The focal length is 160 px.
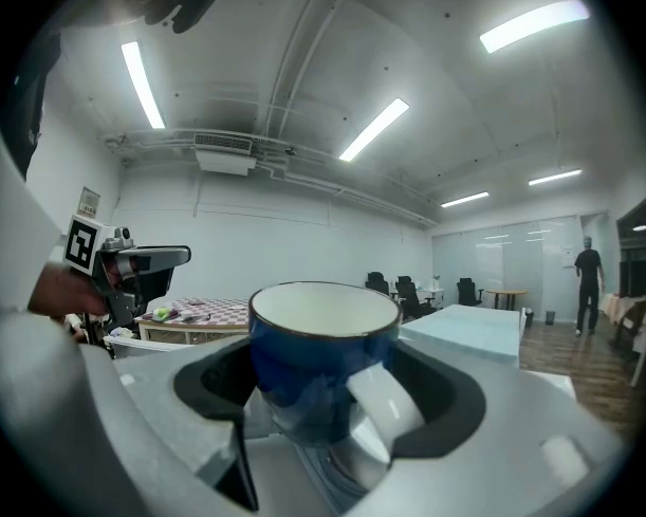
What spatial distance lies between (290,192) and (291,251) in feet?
4.19

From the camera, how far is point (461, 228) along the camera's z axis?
4059mm

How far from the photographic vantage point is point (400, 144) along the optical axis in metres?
2.82

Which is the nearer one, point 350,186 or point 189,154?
point 189,154

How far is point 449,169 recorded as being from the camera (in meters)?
3.26

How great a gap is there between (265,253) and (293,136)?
2.41 meters

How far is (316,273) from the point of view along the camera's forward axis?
11.358ft

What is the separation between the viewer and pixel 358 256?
3919mm

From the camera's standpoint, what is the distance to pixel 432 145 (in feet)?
8.61

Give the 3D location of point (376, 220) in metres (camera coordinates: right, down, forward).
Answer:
(1.491, -1.056, 4.239)

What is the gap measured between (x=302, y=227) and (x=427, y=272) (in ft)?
15.11

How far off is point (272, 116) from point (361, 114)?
1.52 meters

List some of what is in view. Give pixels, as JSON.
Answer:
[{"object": "cup", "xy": [324, 344]}]

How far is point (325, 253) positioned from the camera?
3.56m

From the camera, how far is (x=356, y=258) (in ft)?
12.77

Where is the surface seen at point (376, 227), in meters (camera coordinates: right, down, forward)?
(1.479, -0.844, 4.222)

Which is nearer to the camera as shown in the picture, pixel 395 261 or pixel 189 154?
pixel 189 154
